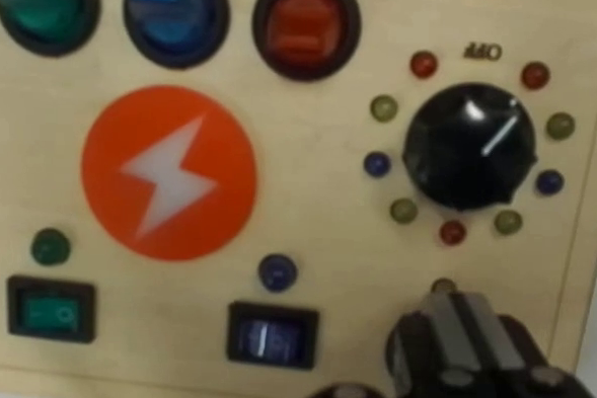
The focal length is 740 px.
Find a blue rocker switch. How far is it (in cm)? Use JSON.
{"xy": [274, 335], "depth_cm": 17.5}
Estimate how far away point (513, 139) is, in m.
0.151
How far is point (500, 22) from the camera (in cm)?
15.0
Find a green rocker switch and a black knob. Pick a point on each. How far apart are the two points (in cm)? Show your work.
Green rocker switch: at (52, 309), depth: about 17.7 cm
Black knob: at (470, 146), depth: about 15.2 cm
Difference in the image plane: about 10.0 cm
Depth difference = 17.7 - 15.2 = 2.5 cm
Total distance = sqrt(difference in the image plane^2 + depth difference^2) = sqrt(10.0^2 + 2.5^2) = 10.3 cm
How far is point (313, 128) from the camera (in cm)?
15.9
